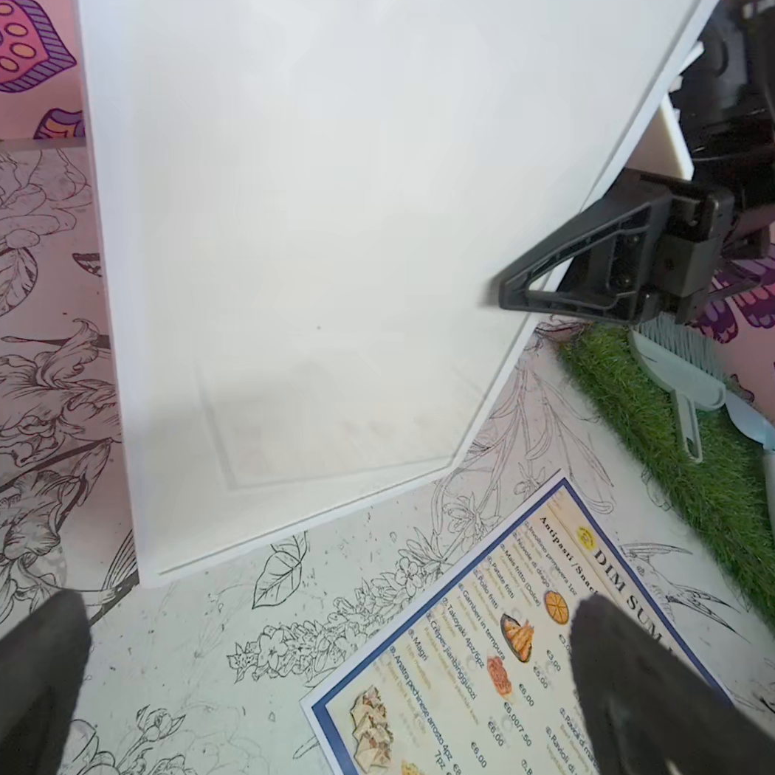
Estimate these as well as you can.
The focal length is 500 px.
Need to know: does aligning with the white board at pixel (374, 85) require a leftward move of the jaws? No.
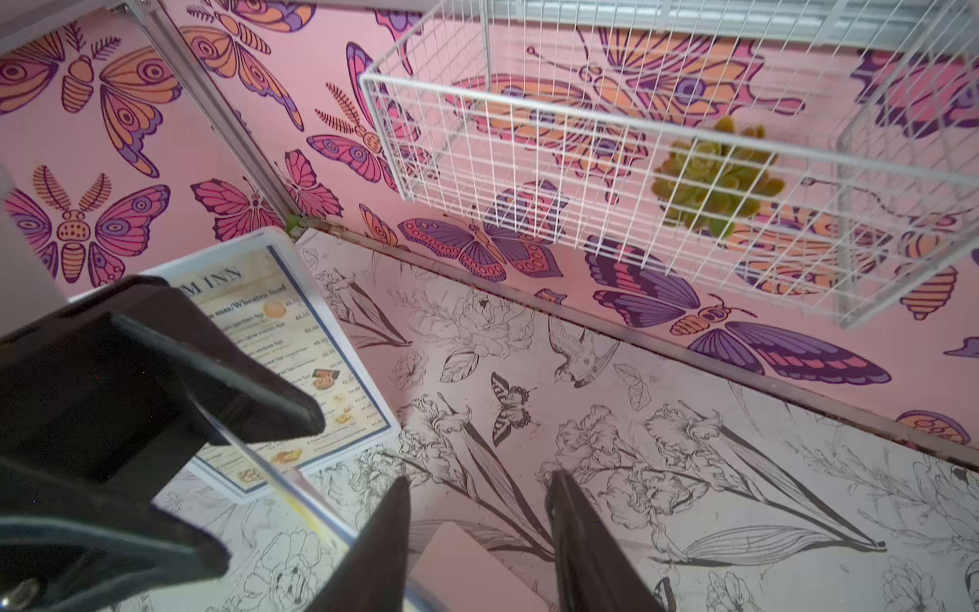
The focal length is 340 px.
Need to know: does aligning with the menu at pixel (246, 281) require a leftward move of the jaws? Yes.
